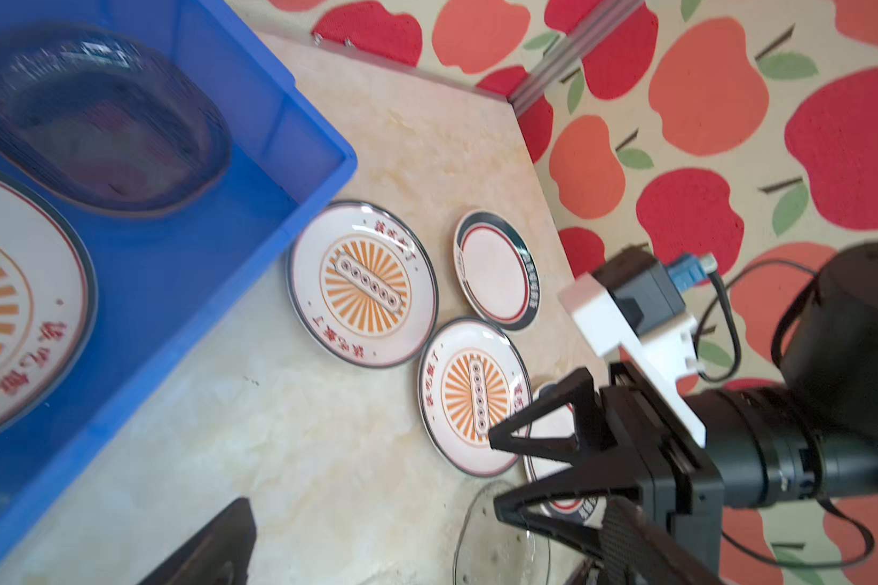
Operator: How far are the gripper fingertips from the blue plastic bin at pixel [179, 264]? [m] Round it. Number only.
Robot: 0.30
